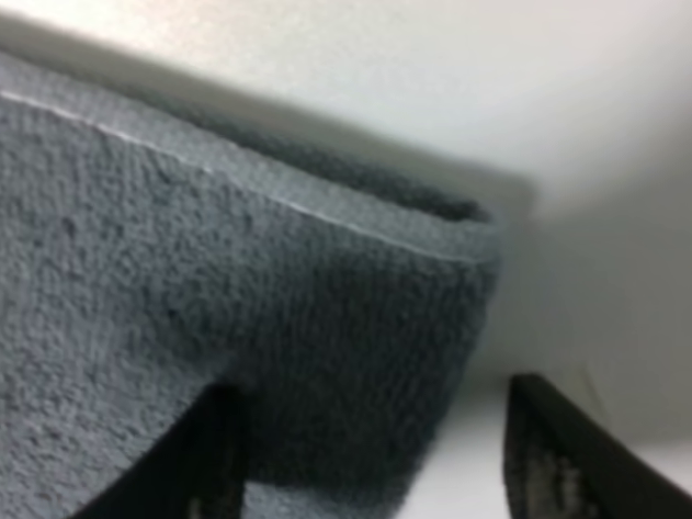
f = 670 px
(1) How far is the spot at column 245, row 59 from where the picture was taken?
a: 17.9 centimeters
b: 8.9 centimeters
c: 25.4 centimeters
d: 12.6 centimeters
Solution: b
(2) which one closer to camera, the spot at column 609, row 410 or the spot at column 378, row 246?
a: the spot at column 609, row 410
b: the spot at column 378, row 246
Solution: b
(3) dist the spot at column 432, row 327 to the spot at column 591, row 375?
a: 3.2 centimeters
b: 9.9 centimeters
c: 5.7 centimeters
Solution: a
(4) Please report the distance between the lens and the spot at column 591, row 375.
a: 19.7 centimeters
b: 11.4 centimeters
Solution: b
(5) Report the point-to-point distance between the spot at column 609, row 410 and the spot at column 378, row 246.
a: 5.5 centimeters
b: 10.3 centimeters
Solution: a
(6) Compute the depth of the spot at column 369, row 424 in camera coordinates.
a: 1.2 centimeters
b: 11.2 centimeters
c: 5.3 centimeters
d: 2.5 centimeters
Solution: b
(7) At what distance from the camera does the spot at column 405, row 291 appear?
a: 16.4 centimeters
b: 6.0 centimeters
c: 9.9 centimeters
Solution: c
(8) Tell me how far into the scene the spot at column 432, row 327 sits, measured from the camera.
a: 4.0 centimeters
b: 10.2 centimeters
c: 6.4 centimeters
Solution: b
